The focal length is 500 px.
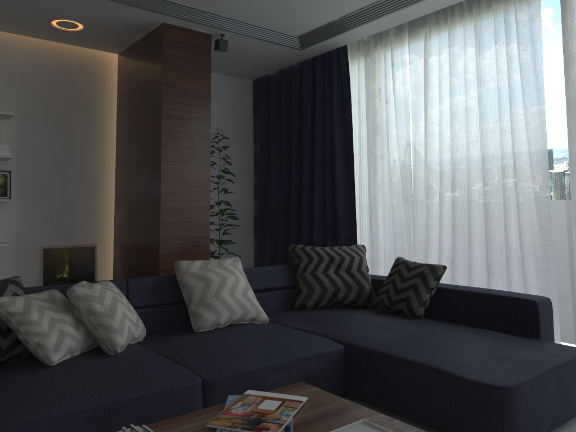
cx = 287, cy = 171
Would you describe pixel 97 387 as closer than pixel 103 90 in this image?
Yes

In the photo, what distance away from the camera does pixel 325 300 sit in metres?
3.38

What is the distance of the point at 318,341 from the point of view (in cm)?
260

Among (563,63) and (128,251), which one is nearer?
(563,63)

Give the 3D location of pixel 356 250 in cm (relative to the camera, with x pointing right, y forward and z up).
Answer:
(50, 364, -58)

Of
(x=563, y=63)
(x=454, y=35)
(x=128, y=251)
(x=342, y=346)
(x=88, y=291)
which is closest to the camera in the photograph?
(x=88, y=291)

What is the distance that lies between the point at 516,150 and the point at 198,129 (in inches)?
97.9

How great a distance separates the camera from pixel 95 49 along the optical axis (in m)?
4.76

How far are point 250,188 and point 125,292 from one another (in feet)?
10.1

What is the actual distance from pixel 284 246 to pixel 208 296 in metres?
2.52

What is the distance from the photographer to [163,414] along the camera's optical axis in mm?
1920

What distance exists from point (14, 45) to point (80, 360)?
3.34 m

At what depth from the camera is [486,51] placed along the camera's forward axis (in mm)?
3680

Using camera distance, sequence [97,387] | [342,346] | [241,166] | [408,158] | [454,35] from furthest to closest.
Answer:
1. [241,166]
2. [408,158]
3. [454,35]
4. [342,346]
5. [97,387]

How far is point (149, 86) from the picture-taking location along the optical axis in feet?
14.0

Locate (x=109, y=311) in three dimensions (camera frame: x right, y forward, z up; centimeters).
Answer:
(-86, 239, -67)

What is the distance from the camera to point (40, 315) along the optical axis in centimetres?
221

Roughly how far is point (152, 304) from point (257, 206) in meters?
2.90

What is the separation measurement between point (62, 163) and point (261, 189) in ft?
6.88

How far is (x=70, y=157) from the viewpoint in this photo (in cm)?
468

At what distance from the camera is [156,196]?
404 centimetres

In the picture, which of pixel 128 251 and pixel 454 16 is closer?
pixel 454 16

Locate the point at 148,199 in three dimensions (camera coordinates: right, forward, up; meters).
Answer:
(-1.16, 4.15, -0.24)
